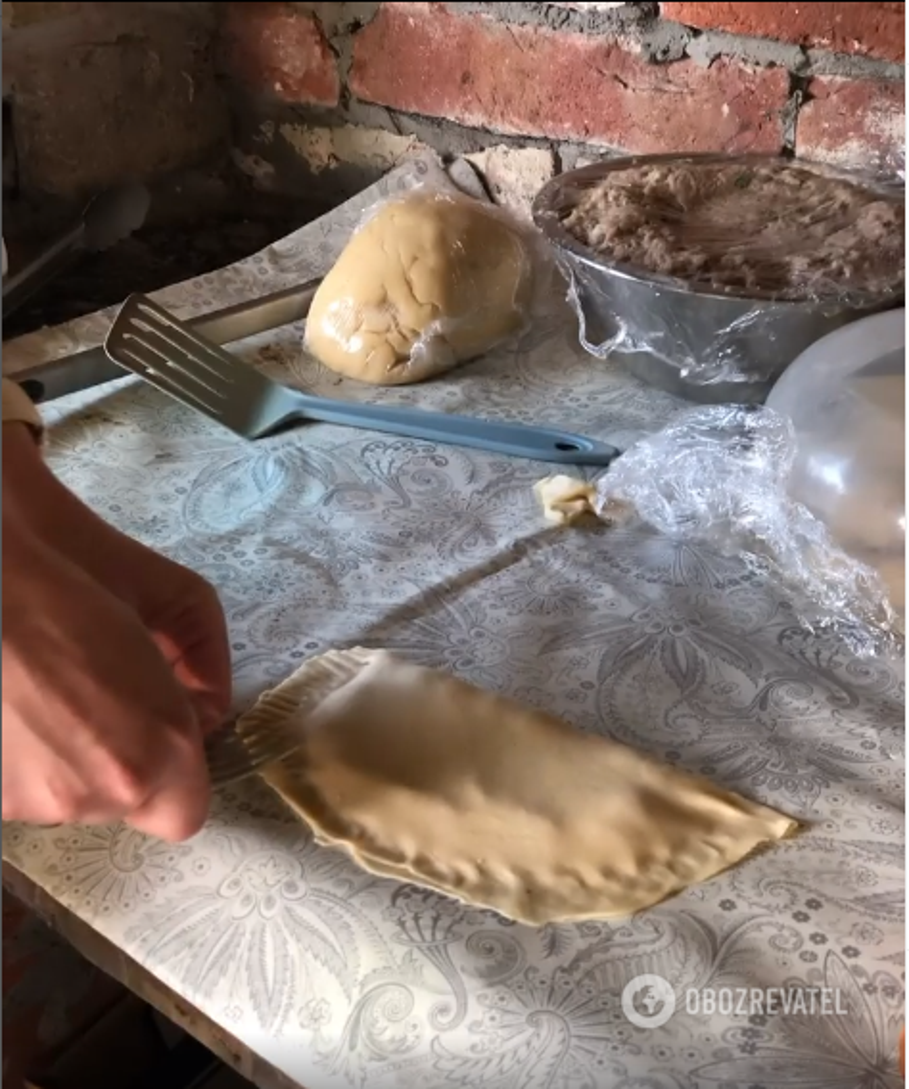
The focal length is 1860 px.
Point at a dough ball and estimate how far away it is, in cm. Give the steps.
Location: (420, 290)
Endpoints: (311, 351), (520, 236)
Apparent size = √((520 - 311)² + (351 - 236)²) = 239 px
Actual size ≈ 14.9 cm
Depth = focal length × actual size / apparent size = 1860 × 14.9 / 239 = 116.0 cm
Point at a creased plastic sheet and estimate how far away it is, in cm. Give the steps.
Location: (754, 514)
Endpoints: (651, 438), (900, 637)
Apparent size = √((900 - 651)² + (637 - 438)²) = 319 px
Actual size ≈ 16.8 cm
Depth = focal length × actual size / apparent size = 1860 × 16.8 / 319 = 98.0 cm
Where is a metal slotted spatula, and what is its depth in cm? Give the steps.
Location: (284, 407)
Endpoints: (104, 346), (606, 464)
Apparent size = √((606 - 104)² + (464 - 346)²) = 516 px
Actual size ≈ 30.1 cm
Depth = focal length × actual size / apparent size = 1860 × 30.1 / 516 = 108.5 cm
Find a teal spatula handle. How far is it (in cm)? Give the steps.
Location: (463, 432)
Endpoints: (298, 405), (616, 455)
Apparent size = √((616 - 298)² + (455 - 405)²) = 322 px
Actual size ≈ 18.6 cm
Depth = focal length × actual size / apparent size = 1860 × 18.6 / 322 = 107.4 cm
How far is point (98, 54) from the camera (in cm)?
142.3
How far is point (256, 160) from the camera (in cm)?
152.7
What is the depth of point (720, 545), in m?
0.982
